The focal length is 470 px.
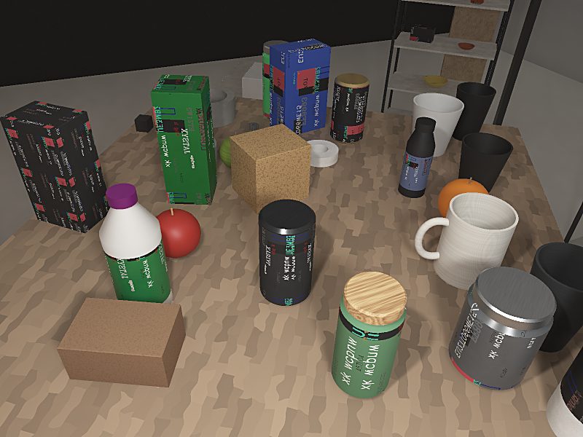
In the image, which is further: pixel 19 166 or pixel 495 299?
pixel 19 166

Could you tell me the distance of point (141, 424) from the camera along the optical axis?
457mm

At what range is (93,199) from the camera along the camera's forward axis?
0.686m

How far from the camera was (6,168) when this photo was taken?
7.892 feet

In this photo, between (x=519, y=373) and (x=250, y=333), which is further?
(x=250, y=333)

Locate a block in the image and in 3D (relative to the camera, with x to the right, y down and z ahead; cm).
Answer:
[143, 123], at (-29.5, -19.0, 93.5)

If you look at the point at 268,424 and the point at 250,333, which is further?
the point at 250,333

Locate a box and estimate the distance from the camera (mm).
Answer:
[186, 138], 680 mm

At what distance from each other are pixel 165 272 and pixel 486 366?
36.6cm

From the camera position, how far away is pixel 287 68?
2.820ft

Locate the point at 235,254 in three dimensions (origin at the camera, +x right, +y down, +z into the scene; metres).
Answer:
(-0.080, 0.051, 0.659)

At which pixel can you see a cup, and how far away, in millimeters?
(473, 107), 899 millimeters

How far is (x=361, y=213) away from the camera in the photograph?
74.4 centimetres

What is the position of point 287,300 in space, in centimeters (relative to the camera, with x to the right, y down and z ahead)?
(-0.5, 10.0, 57.3)

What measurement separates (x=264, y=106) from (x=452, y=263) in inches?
21.99

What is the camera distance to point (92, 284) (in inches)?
23.84

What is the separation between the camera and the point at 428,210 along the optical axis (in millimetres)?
755

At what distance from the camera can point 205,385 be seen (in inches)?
19.40

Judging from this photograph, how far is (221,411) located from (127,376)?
0.340 ft

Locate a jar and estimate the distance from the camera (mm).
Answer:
(501, 327), 444 mm

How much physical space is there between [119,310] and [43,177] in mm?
264
